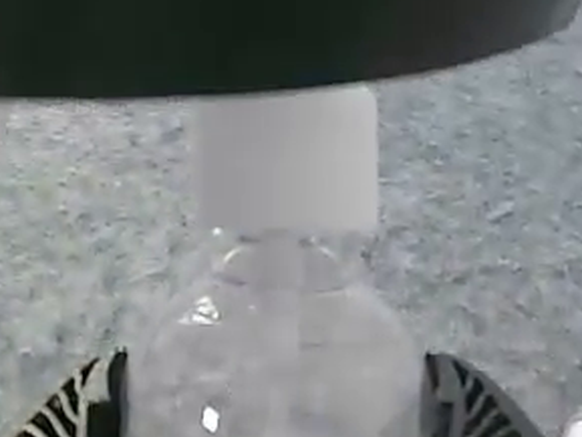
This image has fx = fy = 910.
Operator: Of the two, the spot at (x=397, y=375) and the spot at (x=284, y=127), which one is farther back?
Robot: The spot at (x=397, y=375)
